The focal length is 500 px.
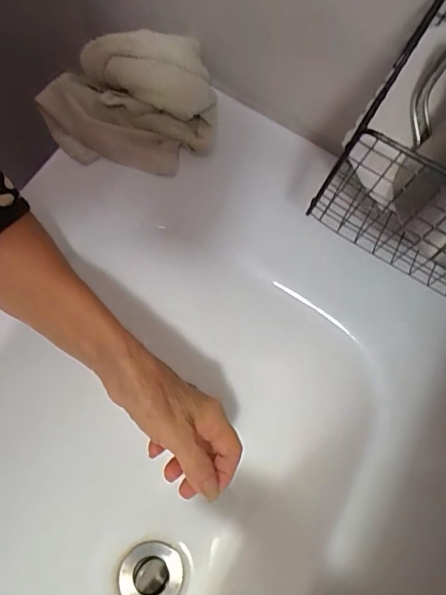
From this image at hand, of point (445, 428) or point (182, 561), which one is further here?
point (182, 561)

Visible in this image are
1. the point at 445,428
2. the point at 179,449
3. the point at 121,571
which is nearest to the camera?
the point at 179,449

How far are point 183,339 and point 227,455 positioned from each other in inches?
4.85

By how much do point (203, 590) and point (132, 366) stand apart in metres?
0.26

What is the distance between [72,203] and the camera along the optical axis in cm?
42.0

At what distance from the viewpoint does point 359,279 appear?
16.44 inches

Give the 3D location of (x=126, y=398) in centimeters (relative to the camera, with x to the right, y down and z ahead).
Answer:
(-6.6, 6.9, 33.9)

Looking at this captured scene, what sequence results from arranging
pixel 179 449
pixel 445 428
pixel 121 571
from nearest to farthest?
pixel 179 449 → pixel 445 428 → pixel 121 571

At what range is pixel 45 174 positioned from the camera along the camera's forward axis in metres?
0.42

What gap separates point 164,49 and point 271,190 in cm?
14.5

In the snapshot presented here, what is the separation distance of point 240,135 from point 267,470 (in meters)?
0.31

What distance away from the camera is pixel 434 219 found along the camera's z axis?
27.0 cm

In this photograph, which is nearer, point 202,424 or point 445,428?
point 202,424

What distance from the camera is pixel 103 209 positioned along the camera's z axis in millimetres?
425

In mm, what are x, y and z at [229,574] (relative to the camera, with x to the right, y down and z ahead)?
(6, 260, 465)

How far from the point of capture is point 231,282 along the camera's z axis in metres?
0.44

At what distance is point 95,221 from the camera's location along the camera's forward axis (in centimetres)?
42.4

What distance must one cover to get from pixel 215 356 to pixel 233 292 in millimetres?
68

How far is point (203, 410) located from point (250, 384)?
4.61 inches

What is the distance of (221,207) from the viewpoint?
44.0 centimetres

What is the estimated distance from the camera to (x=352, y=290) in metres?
0.42

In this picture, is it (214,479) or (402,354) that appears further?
(402,354)

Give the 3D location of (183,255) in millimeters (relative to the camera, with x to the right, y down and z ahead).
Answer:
(-35, -37, 439)
